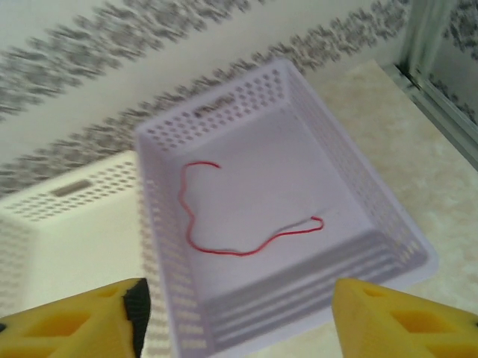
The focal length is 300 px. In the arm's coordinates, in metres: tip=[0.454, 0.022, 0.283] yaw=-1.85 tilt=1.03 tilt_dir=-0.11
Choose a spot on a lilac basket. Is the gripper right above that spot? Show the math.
Lilac basket: at (225, 104)
Spot straight below the gripper: (311, 341)
Offset right in the image ≈ -0.082 m
Offset up in the image ≈ 0.322 m
Image right, in the arm's axes = (cos(yaw), sin(yaw)) = (cos(-1.85), sin(-1.85)) = (-0.276, -0.961)
Image up, in the arm's axes = (-sin(yaw), cos(yaw)) = (0.961, -0.276)
Move = offset right × image right + offset up × image up = -0.082 × (-0.276, -0.961) + 0.322 × (0.961, -0.276) = (0.332, -0.010) m
Goal = tip + move = (0.454, 0.022) + (0.332, -0.010) = (0.786, 0.012) m
Distance to move = √(0.332² + (-0.010)²) = 0.332 m
Lined up (within 0.02 m)? 0.332 ≥ 0.02, so no
